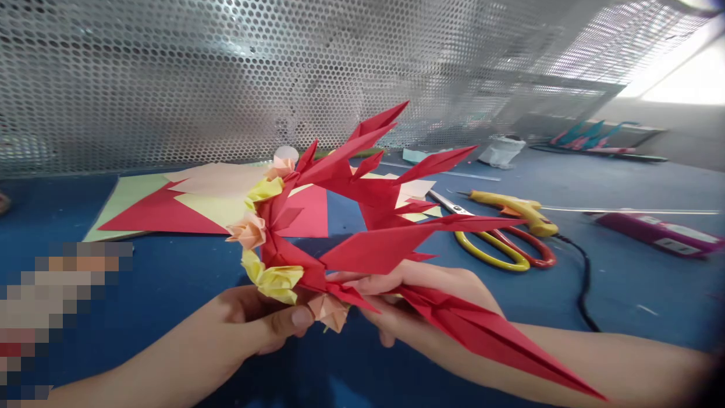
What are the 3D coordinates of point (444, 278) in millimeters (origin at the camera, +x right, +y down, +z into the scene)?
(45, 56, 118)

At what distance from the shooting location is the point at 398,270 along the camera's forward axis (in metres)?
0.118

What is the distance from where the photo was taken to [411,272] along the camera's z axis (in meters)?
0.118

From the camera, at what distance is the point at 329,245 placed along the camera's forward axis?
23.8cm

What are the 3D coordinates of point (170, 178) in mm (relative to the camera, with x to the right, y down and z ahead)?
(-371, -67, 287)

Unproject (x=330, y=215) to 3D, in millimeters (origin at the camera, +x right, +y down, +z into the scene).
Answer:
(-51, 23, 290)

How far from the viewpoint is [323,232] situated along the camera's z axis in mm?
257

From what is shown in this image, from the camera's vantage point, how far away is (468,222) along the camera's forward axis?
0.162 metres

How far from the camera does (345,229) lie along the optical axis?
10.69 inches

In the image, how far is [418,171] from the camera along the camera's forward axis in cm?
18.3

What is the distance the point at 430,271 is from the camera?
12.0 centimetres

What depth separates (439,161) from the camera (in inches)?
6.90

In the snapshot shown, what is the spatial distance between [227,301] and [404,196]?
1.114ft
